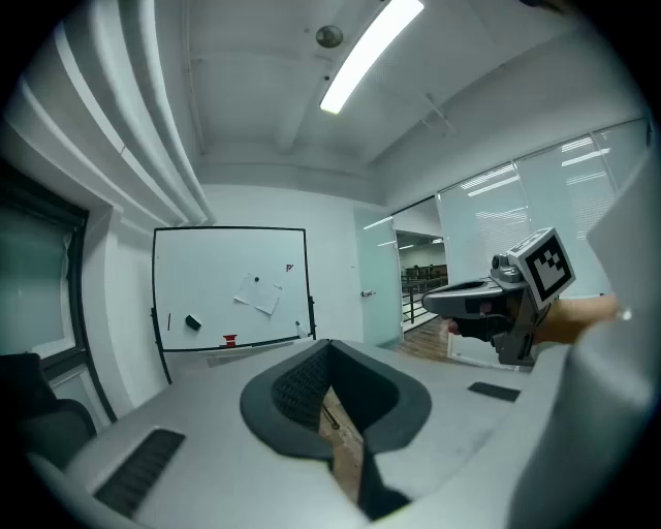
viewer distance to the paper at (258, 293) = 1.08 m
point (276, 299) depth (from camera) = 1.14 m
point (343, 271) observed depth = 2.17 m
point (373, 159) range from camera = 2.65 m
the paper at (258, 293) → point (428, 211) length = 2.81 m
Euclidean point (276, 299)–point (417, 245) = 3.04 m
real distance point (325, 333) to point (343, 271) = 0.88 m
